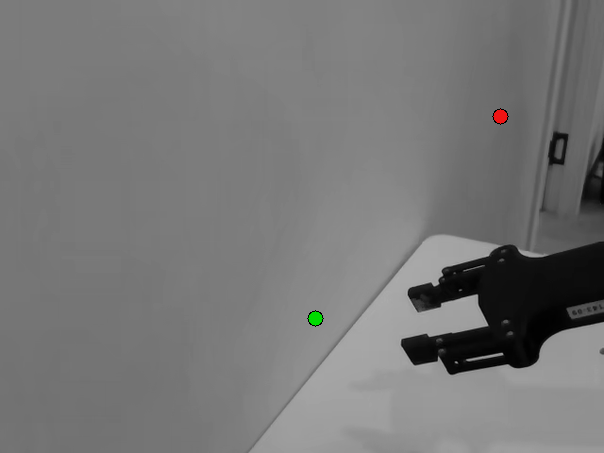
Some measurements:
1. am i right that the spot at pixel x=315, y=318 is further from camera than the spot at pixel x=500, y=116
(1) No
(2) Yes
1
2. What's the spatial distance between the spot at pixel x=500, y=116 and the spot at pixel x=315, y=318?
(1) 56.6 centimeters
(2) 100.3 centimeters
1
